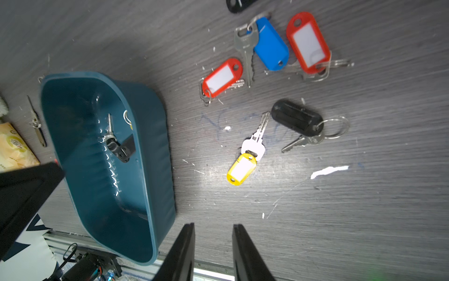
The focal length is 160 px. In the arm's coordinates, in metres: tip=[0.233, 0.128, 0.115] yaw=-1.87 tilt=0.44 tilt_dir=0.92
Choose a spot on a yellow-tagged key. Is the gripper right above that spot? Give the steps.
Yellow-tagged key: pixel (244, 166)
Spot straight below the gripper: (254, 161)
Offset right in the image ≈ -0.011 m
Offset up in the image ≈ -0.008 m
Image right, in the arm's axes = (cos(yaw), sin(yaw)) = (cos(-1.87), sin(-1.87)) = (-0.295, -0.956)
Image up, in the arm's axes = (-sin(yaw), cos(yaw)) = (0.956, -0.295)
Move = offset right × image right + offset up × image up = -0.011 × (-0.295, -0.956) + (-0.008) × (0.956, -0.295) = (-0.004, 0.013) m
Goal = tip + move = (0.233, 0.128) + (-0.004, 0.013) = (0.229, 0.141) m
Distance to move = √((-0.004)² + 0.013²) = 0.014 m
Lined up (within 0.02 m)? 0.014 < 0.02, so yes
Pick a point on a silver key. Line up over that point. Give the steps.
Silver key: pixel (245, 42)
Spot straight below the gripper: (254, 161)
Offset right in the image ≈ -0.016 m
Offset up in the image ≈ 0.115 m
Image right, in the arm's axes = (cos(yaw), sin(yaw)) = (cos(-1.87), sin(-1.87)) = (-0.295, -0.956)
Image up, in the arm's axes = (-sin(yaw), cos(yaw)) = (0.956, -0.295)
Move = offset right × image right + offset up × image up = -0.016 × (-0.295, -0.956) + 0.115 × (0.956, -0.295) = (0.115, -0.019) m
Goal = tip + move = (0.233, 0.128) + (0.115, -0.019) = (0.348, 0.109) m
Distance to move = √(0.115² + (-0.019)²) = 0.117 m
Lined up before moving (within 0.02 m)? 0.117 ≥ 0.02, so no
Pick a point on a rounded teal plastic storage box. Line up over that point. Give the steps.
Rounded teal plastic storage box: pixel (122, 194)
Spot straight below the gripper: (254, 161)
Offset right in the image ≈ -0.234 m
Offset up in the image ≈ -0.103 m
Image right, in the arm's axes = (cos(yaw), sin(yaw)) = (cos(-1.87), sin(-1.87)) = (-0.295, -0.956)
Image up, in the arm's axes = (-sin(yaw), cos(yaw)) = (0.956, -0.295)
Move = offset right × image right + offset up × image up = -0.234 × (-0.295, -0.956) + (-0.103) × (0.956, -0.295) = (-0.029, 0.254) m
Goal = tip + move = (0.233, 0.128) + (-0.029, 0.254) = (0.204, 0.382) m
Distance to move = √((-0.029)² + 0.254²) = 0.256 m
Lined up before moving (within 0.02 m)? 0.256 ≥ 0.02, so no
